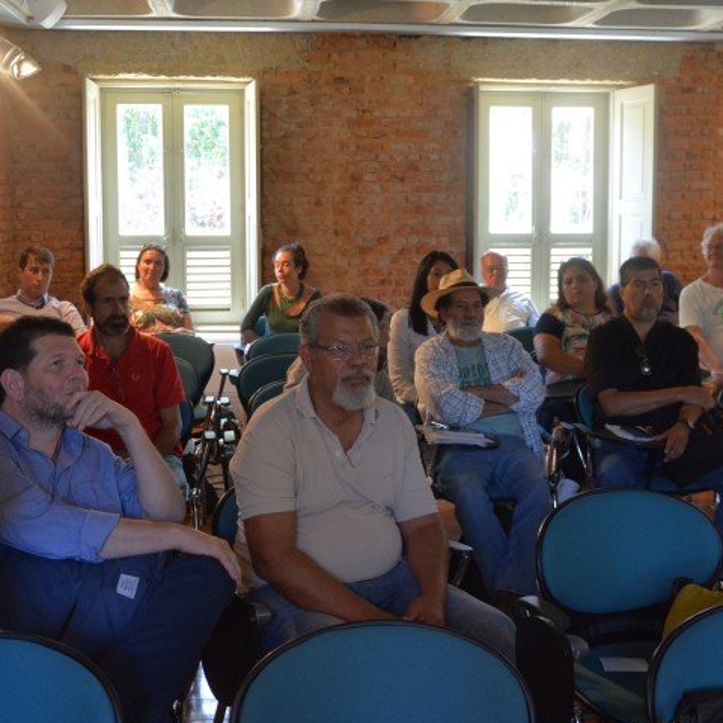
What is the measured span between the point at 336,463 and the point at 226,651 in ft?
1.95

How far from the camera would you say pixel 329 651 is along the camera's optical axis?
83.0 inches

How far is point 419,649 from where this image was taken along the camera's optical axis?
2.14 m

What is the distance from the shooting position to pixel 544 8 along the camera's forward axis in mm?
8825

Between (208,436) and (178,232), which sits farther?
(178,232)

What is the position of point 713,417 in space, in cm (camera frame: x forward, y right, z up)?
(506, 156, -25)

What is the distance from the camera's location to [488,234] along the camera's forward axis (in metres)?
10.4

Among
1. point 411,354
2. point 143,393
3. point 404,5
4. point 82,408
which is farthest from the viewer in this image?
point 404,5

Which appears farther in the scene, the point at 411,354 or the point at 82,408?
the point at 411,354

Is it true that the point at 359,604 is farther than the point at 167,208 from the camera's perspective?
No

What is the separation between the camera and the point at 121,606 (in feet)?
9.26

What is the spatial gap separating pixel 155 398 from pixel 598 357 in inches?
76.4

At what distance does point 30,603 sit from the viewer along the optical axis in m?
2.78

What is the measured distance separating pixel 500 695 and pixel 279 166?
8.01 meters

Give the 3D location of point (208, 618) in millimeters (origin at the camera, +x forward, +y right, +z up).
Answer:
(2797, -370, -622)

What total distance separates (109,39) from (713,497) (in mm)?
6073

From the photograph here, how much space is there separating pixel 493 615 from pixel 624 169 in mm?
7842

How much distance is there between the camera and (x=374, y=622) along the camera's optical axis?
214cm

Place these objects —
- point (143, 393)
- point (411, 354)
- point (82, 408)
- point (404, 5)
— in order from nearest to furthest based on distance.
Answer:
point (82, 408) < point (143, 393) < point (411, 354) < point (404, 5)

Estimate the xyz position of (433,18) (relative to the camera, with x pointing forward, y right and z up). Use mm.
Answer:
(9028, 567, 2717)

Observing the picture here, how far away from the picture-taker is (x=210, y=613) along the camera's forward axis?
9.20ft

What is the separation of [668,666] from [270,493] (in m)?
1.21

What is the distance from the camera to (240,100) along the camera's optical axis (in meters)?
10.2
